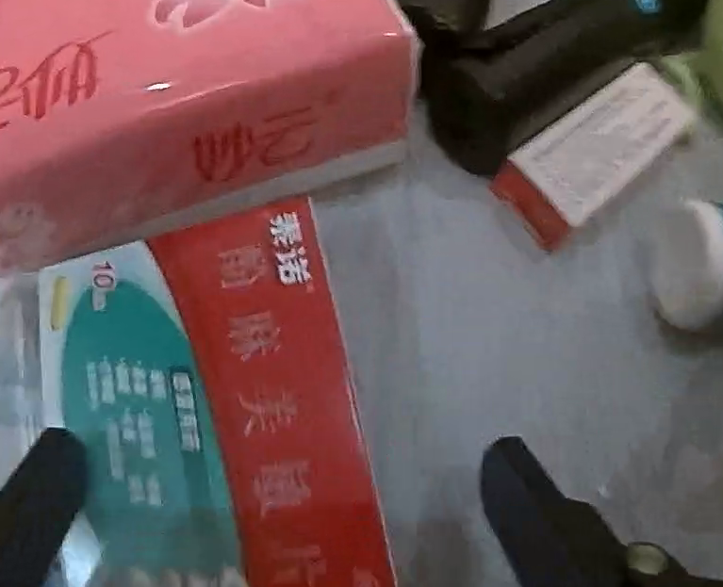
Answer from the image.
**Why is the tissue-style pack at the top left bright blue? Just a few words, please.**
It's pink, not blue.

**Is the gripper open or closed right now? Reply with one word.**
Open

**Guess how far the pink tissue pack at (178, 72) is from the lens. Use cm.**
The pink tissue pack at (178, 72) has a depth from the camera of 10.9 centimetres.

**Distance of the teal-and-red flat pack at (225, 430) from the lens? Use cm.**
From where the picture was taken, the teal-and-red flat pack at (225, 430) is about 11.0 centimetres away.

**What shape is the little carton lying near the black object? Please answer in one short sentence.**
It is a long rectangular box.

